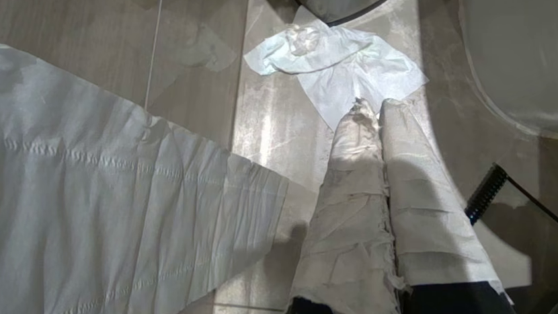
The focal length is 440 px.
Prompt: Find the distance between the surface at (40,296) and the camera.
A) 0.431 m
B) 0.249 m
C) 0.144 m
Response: C

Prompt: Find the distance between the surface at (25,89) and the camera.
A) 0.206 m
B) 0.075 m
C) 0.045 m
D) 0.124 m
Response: D

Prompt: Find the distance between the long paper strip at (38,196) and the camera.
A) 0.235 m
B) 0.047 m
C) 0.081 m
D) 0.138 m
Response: D

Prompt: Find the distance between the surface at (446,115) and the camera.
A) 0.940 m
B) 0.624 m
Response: B

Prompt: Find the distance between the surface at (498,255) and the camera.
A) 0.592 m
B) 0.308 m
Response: A

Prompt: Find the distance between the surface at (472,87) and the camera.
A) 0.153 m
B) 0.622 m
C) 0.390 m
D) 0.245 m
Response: B

